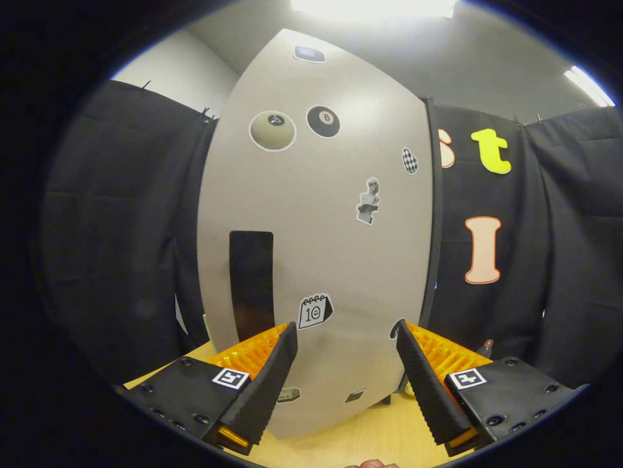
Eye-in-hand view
[request] Pixel column 187, row 145 farther than pixel column 221, row 362 by (cm)?
[reply] roughly 82.2cm
